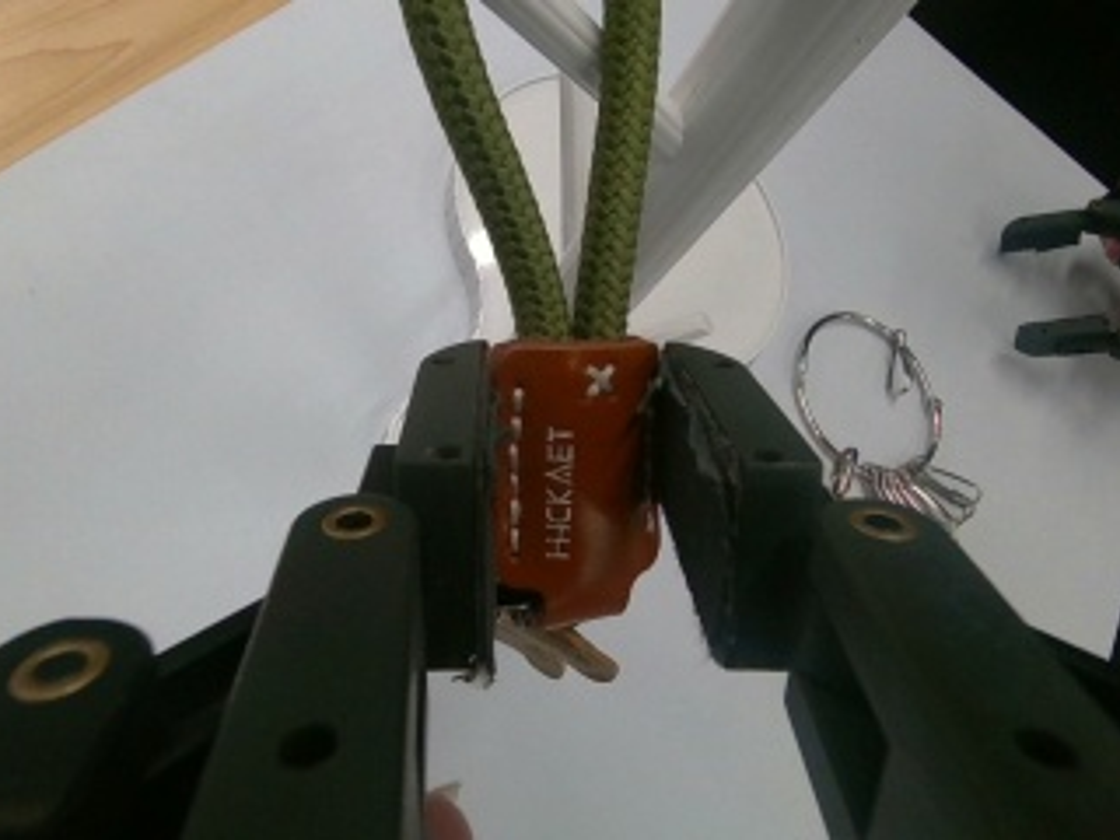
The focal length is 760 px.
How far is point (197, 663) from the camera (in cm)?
7.0
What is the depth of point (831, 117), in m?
0.446
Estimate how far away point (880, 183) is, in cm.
44.0
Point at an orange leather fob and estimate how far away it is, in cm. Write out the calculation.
Location: (572, 390)
Endpoints: (574, 344), (574, 621)
Span in pixels = 621 - 344 = 277 px
Real span ≈ 3.7 cm
Depth = focal length * real span / span in pixels = 760 * 3.7 / 277 = 10.2 cm
